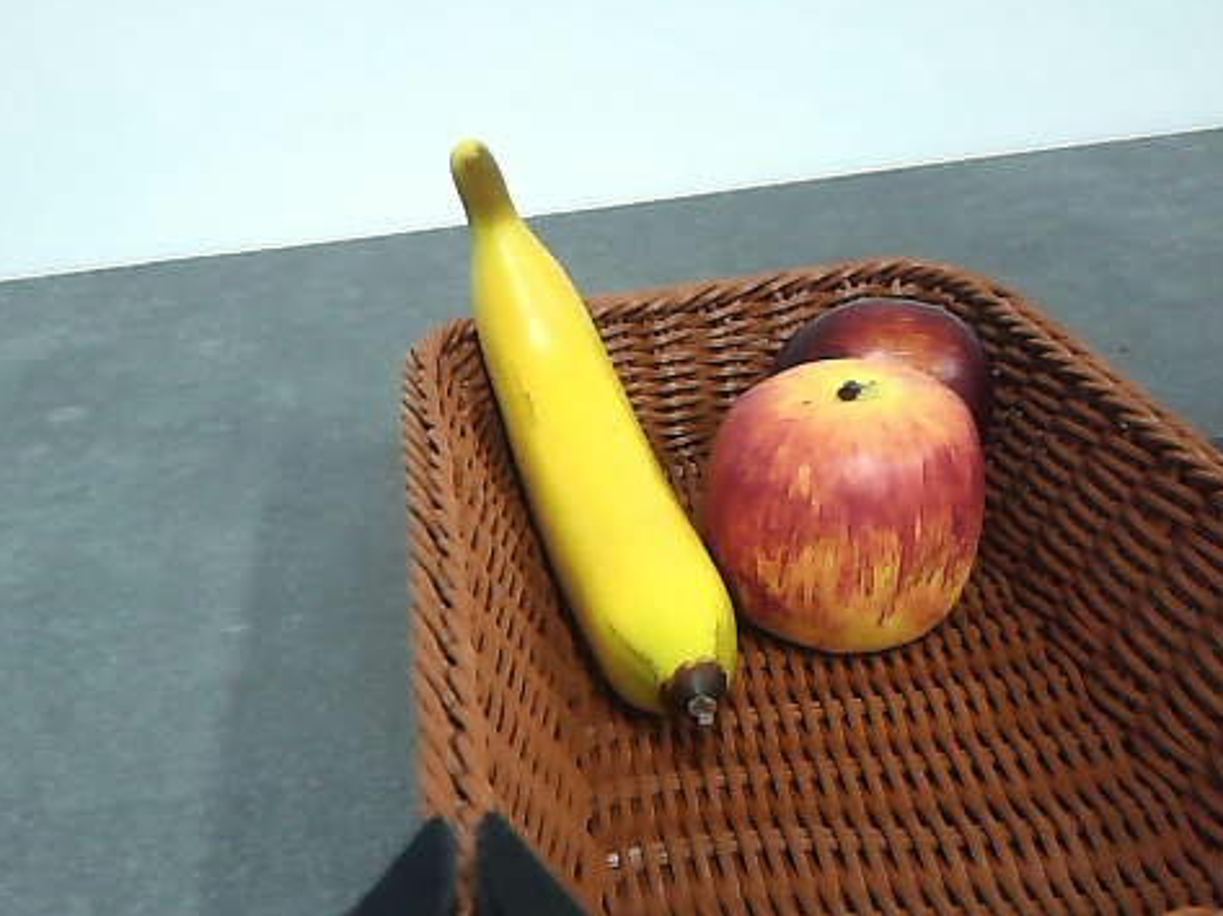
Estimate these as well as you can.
Question: the long yellow banana, width
I need it in centimeters. Number only.
Answer: 3.8

Question: Teleop here, how wide is the red-and-yellow apple near [846, 490] so I can set the jaws in centimeters? Number only.
Answer: 6.7

Question: Range to the long yellow banana in centimeters? Number only.
Answer: 27.5

